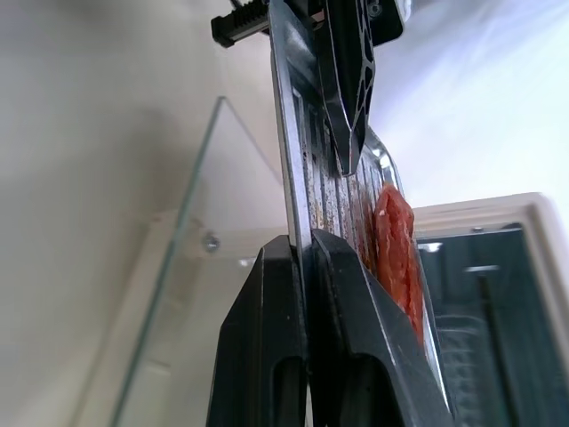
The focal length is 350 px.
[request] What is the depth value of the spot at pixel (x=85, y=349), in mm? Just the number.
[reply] 151
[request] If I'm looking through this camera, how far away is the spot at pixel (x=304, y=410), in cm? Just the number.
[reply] 6.1
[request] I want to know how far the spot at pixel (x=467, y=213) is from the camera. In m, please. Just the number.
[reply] 0.231
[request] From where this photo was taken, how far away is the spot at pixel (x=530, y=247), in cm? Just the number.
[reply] 20.4
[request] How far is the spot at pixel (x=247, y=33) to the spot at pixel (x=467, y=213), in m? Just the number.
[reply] 0.177
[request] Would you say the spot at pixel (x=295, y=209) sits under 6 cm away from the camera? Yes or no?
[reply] no
